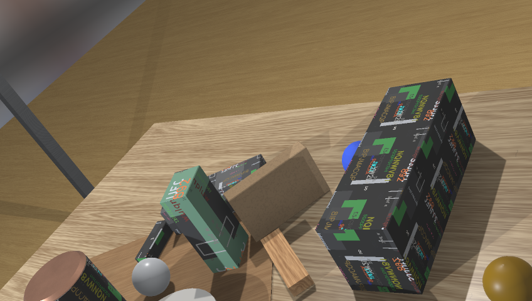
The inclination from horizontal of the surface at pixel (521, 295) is 76 deg.
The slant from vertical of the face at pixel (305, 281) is 1 deg.
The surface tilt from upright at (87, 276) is 0 deg.
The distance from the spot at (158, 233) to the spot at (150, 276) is 10.1 cm.
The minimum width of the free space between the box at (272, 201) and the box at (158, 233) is 13.0 cm.
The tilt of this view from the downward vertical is 62 deg.
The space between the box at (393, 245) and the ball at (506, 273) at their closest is 5.8 cm.
